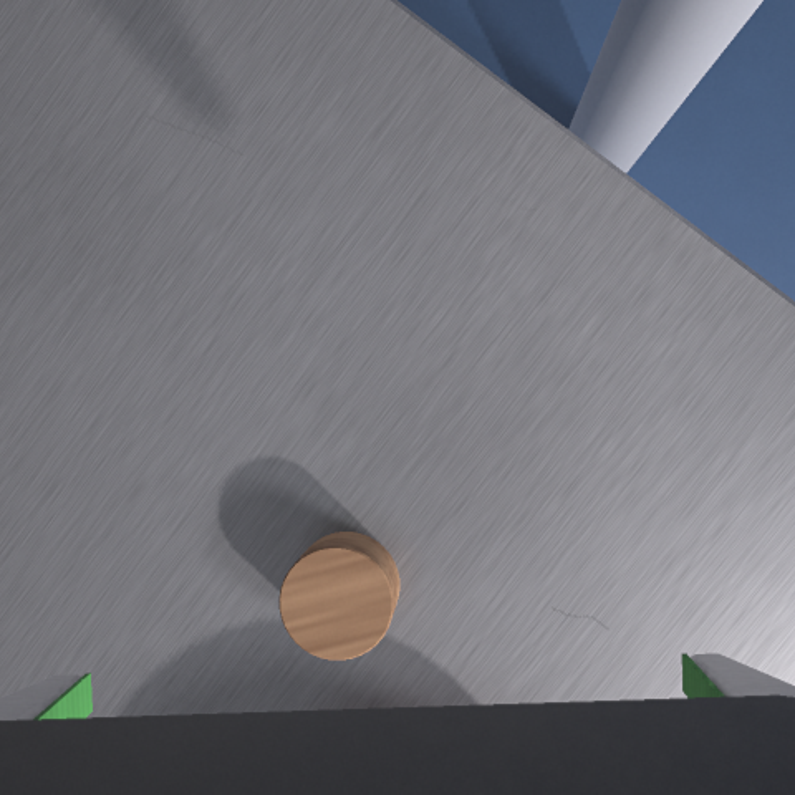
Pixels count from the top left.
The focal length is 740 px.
Tell me the horizontal and vertical moves to align the end effector with the surface at (264, 7). Tell me briefly.

Go 4.4 cm left and 16.9 cm up.

Fingertips to the cylinder at (340, 597), what's the distance? Tell me briefly.

Estimated at 8.4 cm.

What direction, left or right, puts the gripper in line with the surface at (600, 346)? Tell me briefly.

Confirmed: right.

